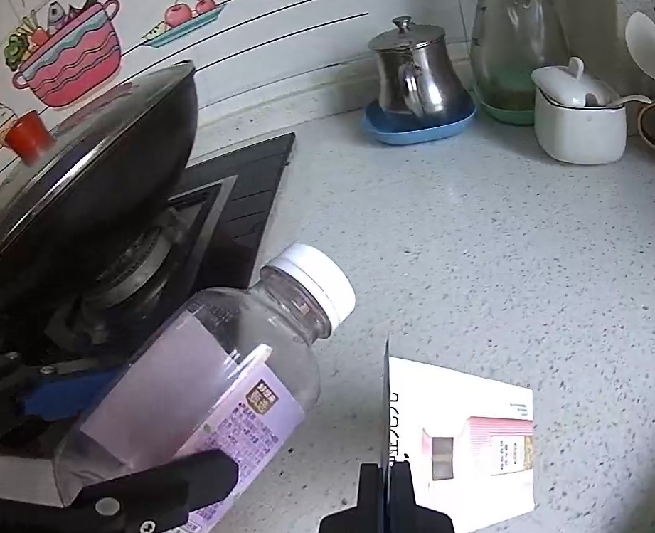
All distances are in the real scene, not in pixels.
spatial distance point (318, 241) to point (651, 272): 27.5 cm
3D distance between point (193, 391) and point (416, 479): 7.7 cm
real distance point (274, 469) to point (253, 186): 32.2 cm
